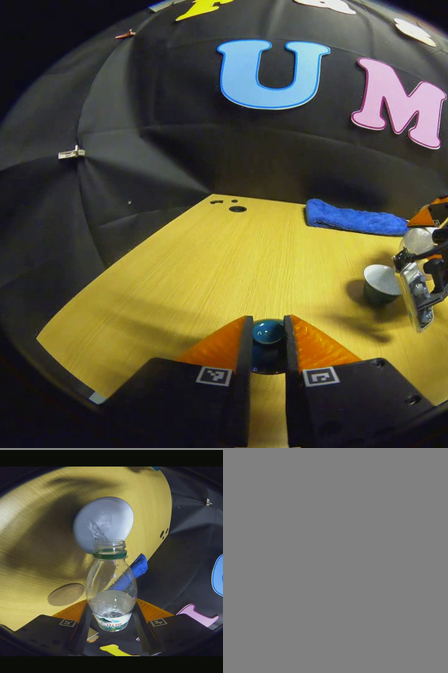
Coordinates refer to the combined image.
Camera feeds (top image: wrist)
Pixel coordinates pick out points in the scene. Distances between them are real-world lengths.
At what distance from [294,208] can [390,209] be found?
0.38m

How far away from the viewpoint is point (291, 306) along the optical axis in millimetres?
249

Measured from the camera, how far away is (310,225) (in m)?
0.53

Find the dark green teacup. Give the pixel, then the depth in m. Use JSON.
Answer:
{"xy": [380, 284], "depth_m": 0.220}

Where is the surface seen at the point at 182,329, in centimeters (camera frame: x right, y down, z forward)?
(-5.8, 14.4, 21.5)

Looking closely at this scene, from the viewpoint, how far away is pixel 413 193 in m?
0.47

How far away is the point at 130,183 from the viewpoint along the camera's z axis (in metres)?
0.68

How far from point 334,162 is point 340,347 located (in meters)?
0.62

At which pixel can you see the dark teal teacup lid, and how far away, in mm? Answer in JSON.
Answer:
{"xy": [268, 333], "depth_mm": 114}

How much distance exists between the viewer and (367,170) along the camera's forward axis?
510mm

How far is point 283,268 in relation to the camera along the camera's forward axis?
34.2 centimetres

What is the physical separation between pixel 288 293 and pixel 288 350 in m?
0.21

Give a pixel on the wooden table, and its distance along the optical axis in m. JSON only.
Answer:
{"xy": [214, 268], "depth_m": 0.348}

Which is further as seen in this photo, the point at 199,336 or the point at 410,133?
the point at 410,133

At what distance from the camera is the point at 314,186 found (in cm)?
62.0

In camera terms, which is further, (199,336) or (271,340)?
(199,336)

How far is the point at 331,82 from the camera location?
38.1 centimetres

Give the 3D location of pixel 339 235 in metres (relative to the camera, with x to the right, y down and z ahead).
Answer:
(0.300, 0.032, 0.466)

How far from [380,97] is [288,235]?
22.64 inches

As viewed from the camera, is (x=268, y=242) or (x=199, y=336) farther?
(x=268, y=242)

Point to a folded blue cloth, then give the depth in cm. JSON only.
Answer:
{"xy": [354, 219], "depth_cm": 53.1}
